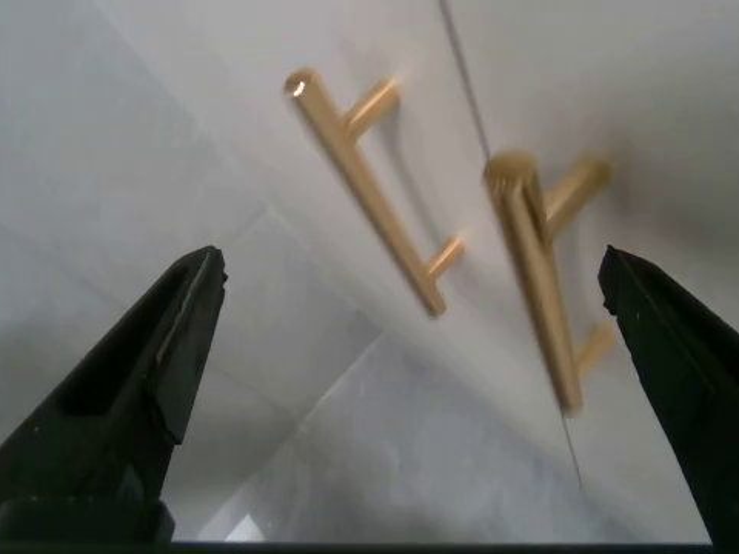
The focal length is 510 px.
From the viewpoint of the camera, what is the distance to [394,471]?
30.38 inches

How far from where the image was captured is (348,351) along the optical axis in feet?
2.767

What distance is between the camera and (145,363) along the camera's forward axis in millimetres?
88

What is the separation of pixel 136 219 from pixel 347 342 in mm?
402

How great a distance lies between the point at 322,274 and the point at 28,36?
0.418m

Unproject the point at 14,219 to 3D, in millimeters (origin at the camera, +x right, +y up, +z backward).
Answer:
(-325, 53, -467)

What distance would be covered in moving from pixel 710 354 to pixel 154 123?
0.499 m

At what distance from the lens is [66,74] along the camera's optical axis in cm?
42.3

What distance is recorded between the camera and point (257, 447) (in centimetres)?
83.6

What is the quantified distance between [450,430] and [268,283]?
34.7cm

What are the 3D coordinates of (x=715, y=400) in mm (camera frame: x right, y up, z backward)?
(56, -20, -81)

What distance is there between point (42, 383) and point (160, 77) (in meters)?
0.366

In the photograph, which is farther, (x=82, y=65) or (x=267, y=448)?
(x=267, y=448)

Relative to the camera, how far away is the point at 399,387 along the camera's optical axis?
82.9cm

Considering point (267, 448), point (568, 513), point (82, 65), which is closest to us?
point (82, 65)

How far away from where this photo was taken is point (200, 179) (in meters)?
0.536

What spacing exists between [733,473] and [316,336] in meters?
0.718

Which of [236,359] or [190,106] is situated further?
[236,359]

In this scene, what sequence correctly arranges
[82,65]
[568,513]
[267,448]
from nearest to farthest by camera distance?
[82,65] → [568,513] → [267,448]

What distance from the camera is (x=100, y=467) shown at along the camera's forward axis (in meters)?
0.072

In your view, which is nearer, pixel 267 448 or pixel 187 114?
pixel 187 114

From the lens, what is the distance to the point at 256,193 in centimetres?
58.0

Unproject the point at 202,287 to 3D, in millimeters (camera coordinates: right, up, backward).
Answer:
(-36, -2, -110)
